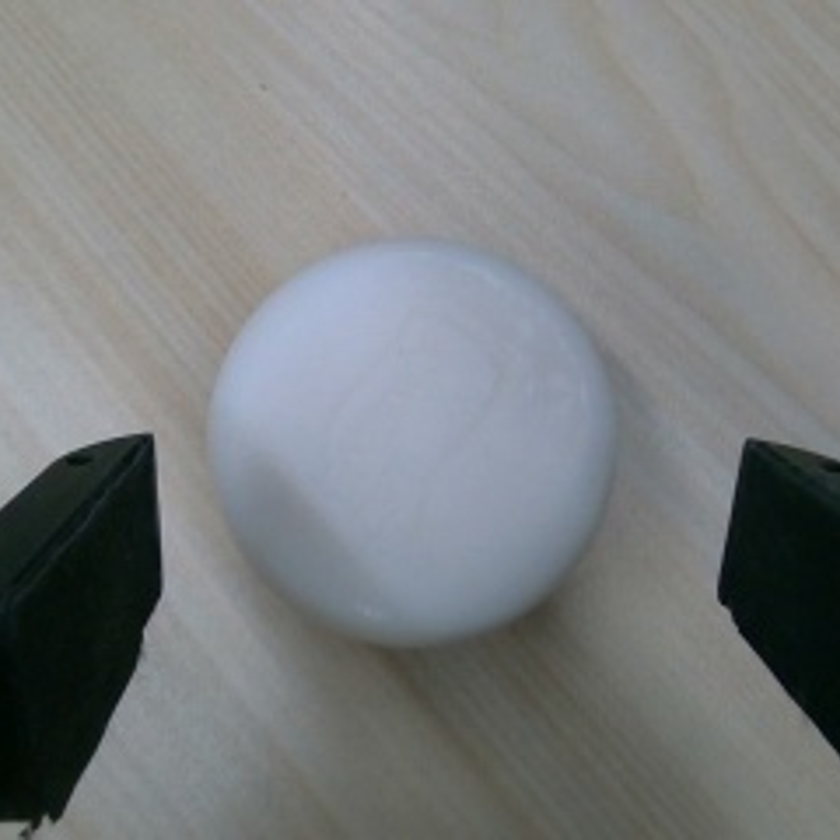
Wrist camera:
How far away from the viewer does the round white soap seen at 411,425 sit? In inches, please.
4.5
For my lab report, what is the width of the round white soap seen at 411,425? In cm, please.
6.2
